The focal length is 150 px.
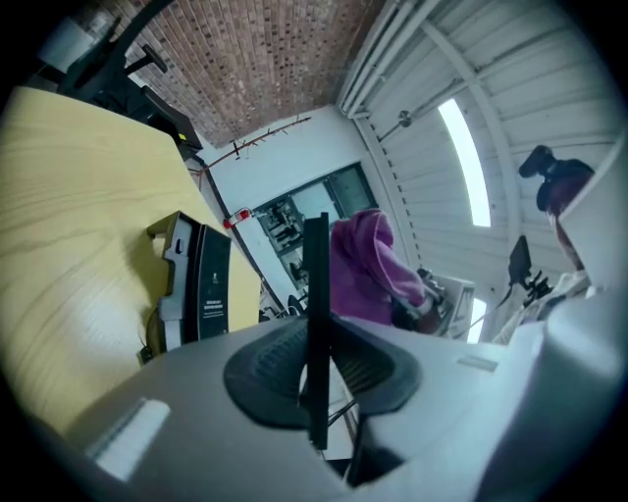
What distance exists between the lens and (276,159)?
6.813ft

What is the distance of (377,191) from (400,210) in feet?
1.809

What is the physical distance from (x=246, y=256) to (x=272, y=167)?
149.8 cm

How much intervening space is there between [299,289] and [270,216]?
1.470 metres

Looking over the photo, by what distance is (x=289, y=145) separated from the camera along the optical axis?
2063 millimetres

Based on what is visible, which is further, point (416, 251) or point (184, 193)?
point (416, 251)

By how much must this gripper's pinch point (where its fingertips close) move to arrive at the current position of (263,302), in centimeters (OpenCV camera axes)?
(-72.6, 72.5, 184.3)

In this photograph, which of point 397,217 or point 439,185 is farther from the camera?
point 397,217

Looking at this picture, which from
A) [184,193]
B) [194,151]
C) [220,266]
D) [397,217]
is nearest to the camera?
[220,266]

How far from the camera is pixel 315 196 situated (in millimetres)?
2554

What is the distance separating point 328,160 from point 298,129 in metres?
0.704

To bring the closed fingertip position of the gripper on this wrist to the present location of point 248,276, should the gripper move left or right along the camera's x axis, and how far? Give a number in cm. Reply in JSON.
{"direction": "left", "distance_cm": 22.2}

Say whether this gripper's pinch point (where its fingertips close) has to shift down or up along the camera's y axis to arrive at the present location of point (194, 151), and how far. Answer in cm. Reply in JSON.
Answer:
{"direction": "up", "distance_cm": 87.7}

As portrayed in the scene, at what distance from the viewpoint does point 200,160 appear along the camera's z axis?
1.732 metres

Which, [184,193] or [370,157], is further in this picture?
[370,157]

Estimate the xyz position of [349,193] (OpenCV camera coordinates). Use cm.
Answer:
(65.9, -100.9, 264.8)

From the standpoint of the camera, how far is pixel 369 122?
2029 millimetres

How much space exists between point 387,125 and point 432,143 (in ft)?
2.715

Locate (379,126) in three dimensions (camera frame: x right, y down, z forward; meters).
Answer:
(1.055, -1.972, 1.915)

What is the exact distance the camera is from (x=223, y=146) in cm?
182.0

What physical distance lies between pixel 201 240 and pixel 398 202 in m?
2.847

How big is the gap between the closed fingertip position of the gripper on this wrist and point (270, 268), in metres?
2.504

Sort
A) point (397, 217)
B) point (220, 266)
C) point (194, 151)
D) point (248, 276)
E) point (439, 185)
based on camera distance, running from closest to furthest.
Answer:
1. point (220, 266)
2. point (248, 276)
3. point (194, 151)
4. point (439, 185)
5. point (397, 217)

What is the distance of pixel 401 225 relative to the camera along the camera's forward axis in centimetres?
244.2

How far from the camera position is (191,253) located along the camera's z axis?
0.539 ft

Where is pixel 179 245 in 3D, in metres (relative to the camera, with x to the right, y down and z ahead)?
(-0.163, -0.002, 0.142)

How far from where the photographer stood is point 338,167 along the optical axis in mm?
2253
